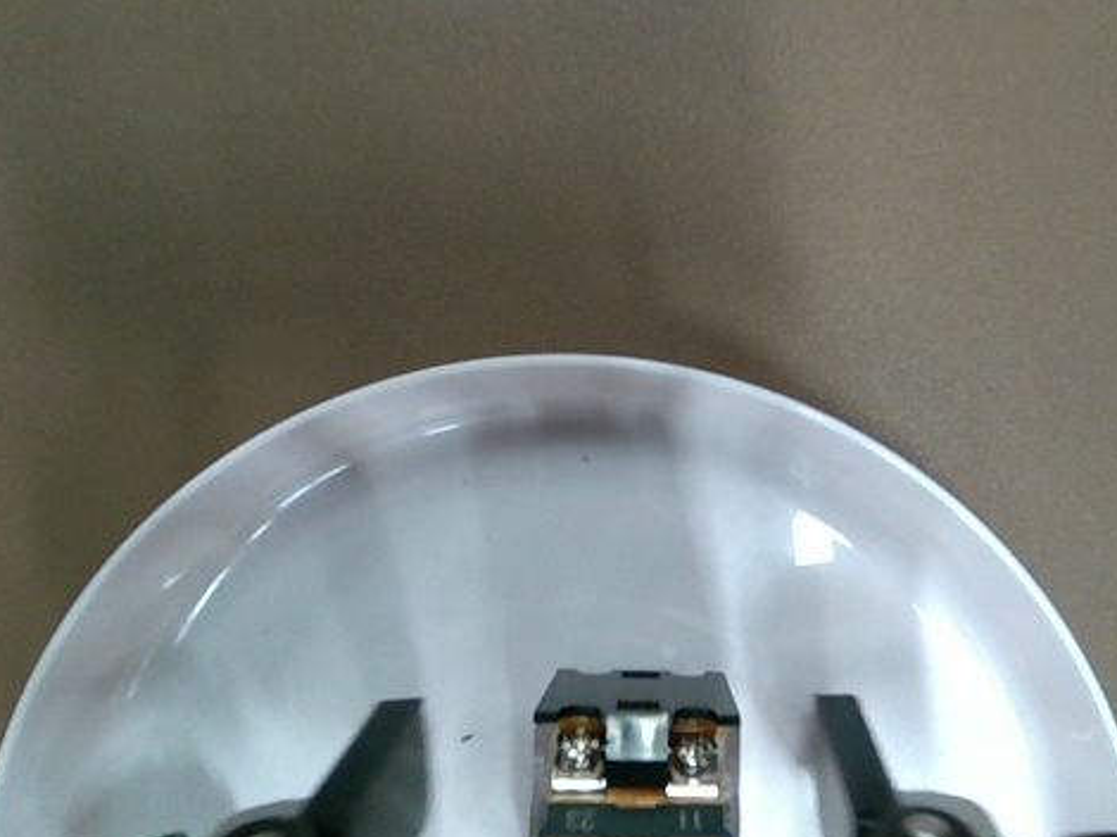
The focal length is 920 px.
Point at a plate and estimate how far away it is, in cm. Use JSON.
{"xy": [464, 531], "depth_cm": 15.3}
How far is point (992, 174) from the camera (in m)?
0.157
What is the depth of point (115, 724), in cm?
14.8
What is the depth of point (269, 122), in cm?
15.4
